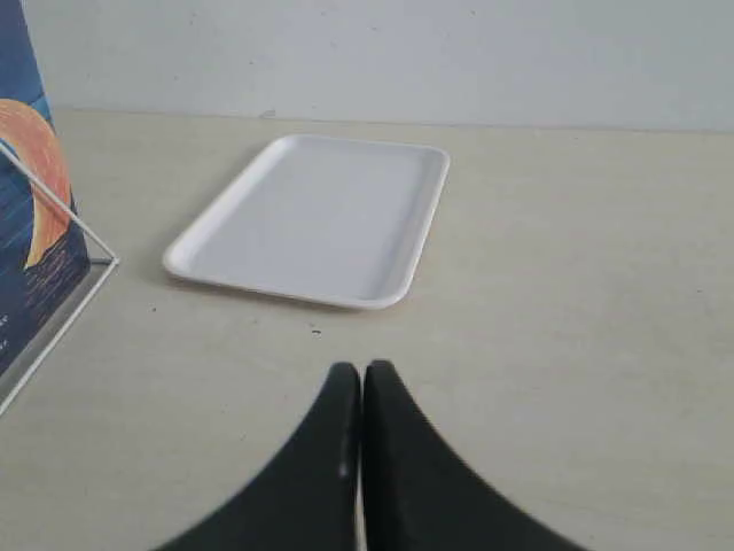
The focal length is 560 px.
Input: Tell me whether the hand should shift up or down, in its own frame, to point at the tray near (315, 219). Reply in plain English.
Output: To aim directly at the tray near (315, 219), the end effector must shift, in its own frame, down.
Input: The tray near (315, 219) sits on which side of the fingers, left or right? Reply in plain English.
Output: In this image, the tray near (315, 219) sits on the gripper's left.
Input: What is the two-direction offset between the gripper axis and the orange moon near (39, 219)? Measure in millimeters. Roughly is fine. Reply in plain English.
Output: To center the orange moon near (39, 219) on the tool axis, the gripper moves 213 millimetres to the left and 40 millimetres down.
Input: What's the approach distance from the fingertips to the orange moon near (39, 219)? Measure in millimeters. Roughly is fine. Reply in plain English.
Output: The axial distance from the jaws to the orange moon near (39, 219) is 264 millimetres.
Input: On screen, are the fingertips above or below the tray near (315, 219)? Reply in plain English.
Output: The fingertips appear below the tray near (315, 219) in the picture.
